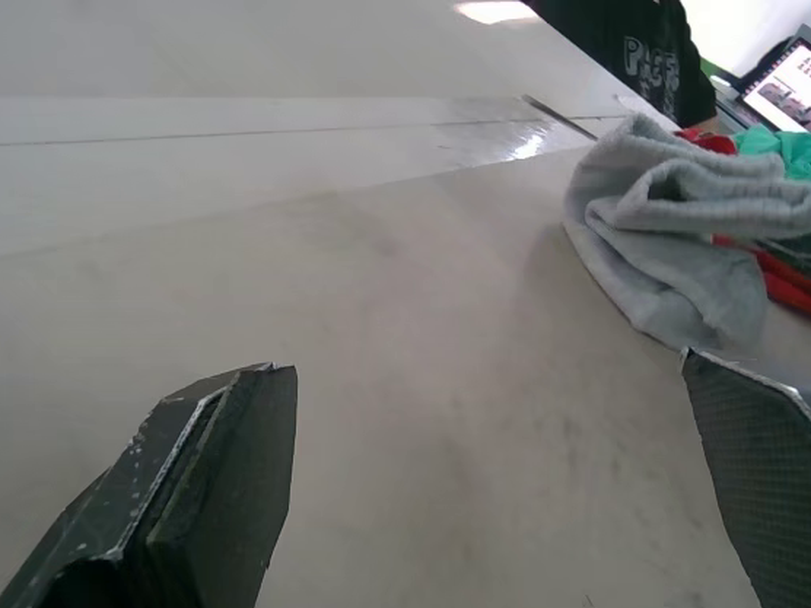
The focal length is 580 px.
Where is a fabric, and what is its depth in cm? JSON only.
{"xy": [649, 196], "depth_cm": 23.8}
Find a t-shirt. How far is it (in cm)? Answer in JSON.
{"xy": [639, 37], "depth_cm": 92.6}
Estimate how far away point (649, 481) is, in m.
0.18
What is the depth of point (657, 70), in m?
0.99
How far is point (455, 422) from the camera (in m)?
0.16
